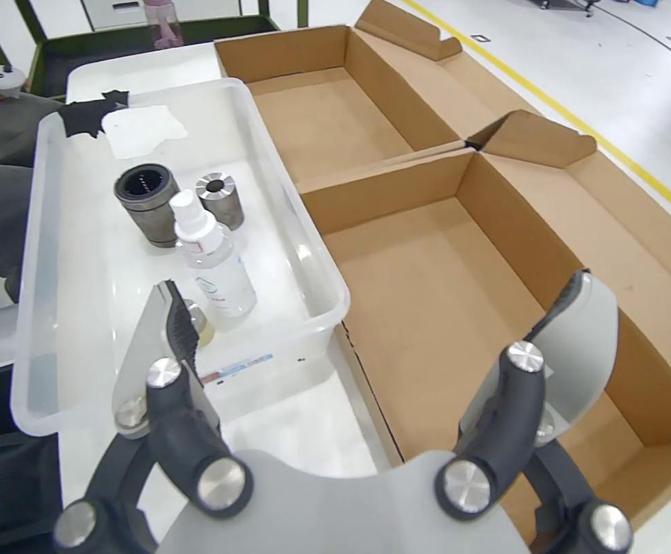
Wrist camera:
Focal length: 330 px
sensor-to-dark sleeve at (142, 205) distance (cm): 30.1
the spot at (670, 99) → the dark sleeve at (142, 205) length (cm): 325.4
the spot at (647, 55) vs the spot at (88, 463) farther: spot at (647, 55)
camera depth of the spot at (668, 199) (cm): 134.4
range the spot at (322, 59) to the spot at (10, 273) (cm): 62.6
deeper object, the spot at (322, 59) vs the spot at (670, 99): spot at (670, 99)
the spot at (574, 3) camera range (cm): 285.8
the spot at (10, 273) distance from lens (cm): 54.9
